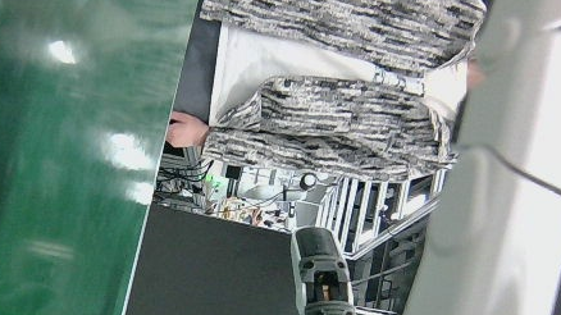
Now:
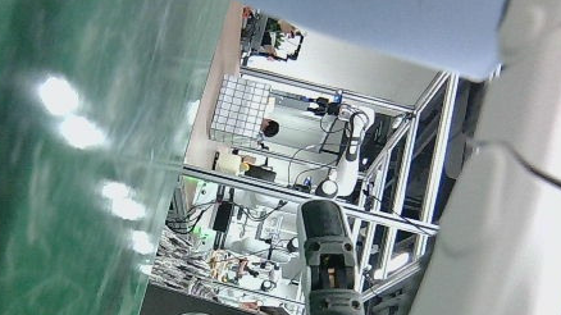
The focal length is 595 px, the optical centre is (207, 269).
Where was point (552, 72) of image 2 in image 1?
moved
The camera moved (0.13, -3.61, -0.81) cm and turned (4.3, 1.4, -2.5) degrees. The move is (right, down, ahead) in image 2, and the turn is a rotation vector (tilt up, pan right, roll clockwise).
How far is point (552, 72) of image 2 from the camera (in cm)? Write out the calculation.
In image 1: it moved, so can't triangulate
Depth by eye ≈ 6.8 cm
